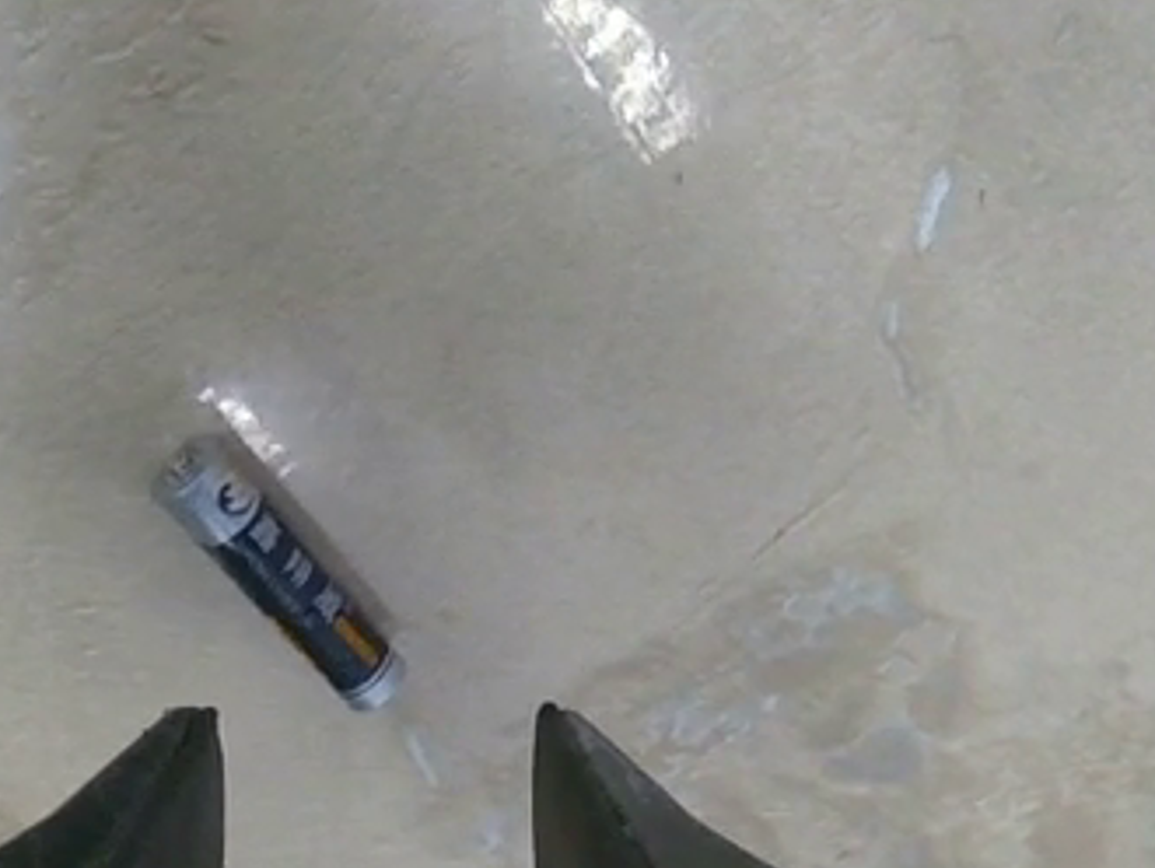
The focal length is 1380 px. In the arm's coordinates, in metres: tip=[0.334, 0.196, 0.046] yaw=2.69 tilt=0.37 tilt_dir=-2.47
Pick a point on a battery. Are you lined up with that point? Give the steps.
Battery: at (208, 491)
Going straight down, the gripper lands at: (339, 586)
Gap right in the image ≈ -0.015 m
Gap up in the image ≈ 0.015 m
Image right, in the arm's axes = (cos(yaw), sin(yaw)) = (cos(2.69), sin(2.69)) = (-0.900, 0.436)
Image up, in the arm's axes = (-sin(yaw), cos(yaw)) = (-0.436, -0.900)
Move = gap right * image right + gap up * image up = -0.015 * (-0.900, 0.436) + 0.015 * (-0.436, -0.900) = (0.007, -0.020) m
Target = tip + move = (0.334, 0.196) + (0.007, -0.020) = (0.341, 0.176) m
Distance to move = sqrt(0.007^2 + (-0.020)^2) = 0.021 m
Lined up (within 0.02 m)? 0.021 >= 0.02, so no
